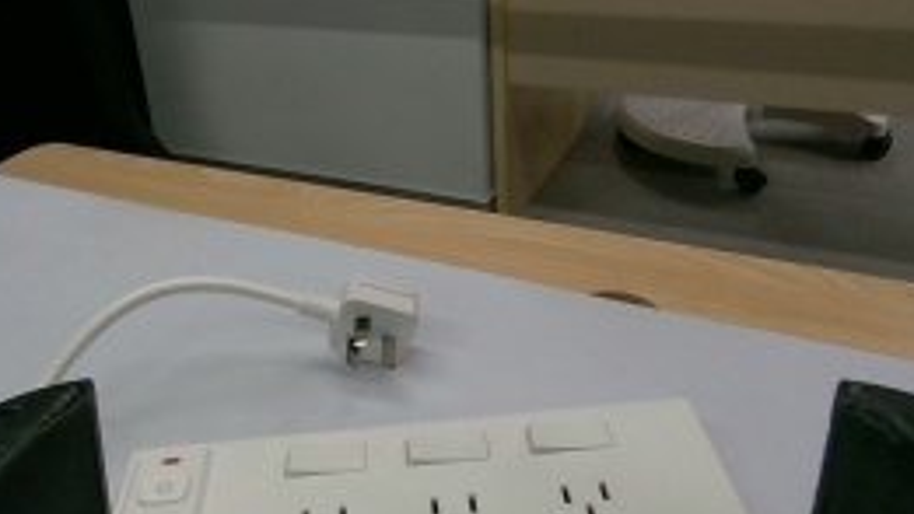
### Edge to edge, how wide is the plug at (376, 319)? Roughly is fine.
36 millimetres

### Depth reading at the plug at (376, 319)? Roughly is fine.
338 millimetres

